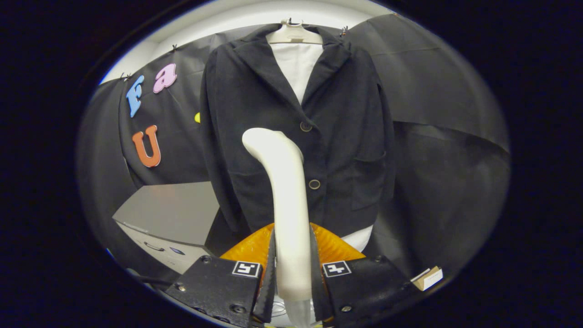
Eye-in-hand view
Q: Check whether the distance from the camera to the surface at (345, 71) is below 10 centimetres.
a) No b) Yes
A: a
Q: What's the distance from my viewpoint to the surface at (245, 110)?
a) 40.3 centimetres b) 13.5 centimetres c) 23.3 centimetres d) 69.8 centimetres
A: c
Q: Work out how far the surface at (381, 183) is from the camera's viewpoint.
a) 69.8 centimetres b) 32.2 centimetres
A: b
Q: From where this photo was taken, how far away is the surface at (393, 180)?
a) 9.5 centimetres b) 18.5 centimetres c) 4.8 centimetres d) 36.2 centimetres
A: d
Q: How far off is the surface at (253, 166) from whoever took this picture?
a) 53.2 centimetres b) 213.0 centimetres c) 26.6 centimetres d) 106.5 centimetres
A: c
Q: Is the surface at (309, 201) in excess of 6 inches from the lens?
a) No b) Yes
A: b
